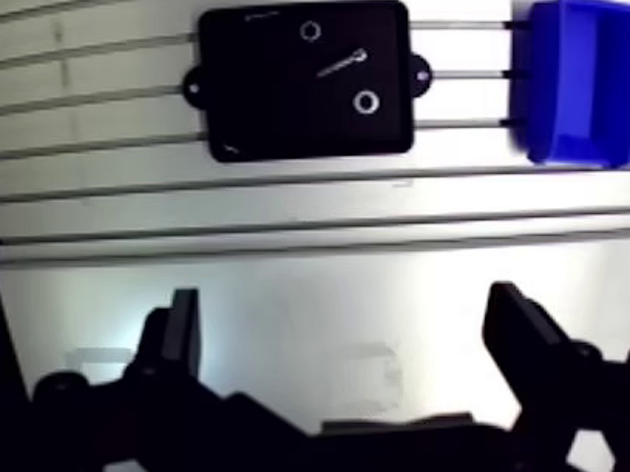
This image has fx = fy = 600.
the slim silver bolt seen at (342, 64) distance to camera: 54.9 centimeters
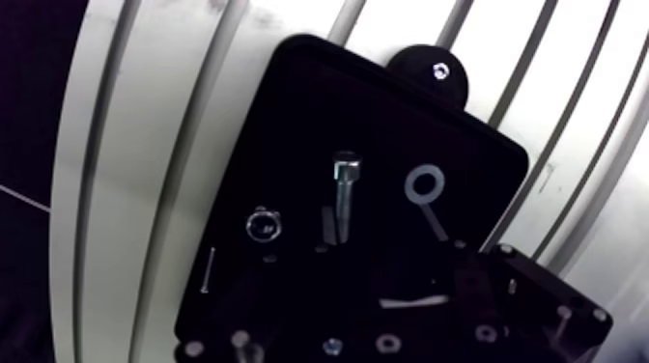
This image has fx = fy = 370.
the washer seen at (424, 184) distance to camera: 19.3 centimeters
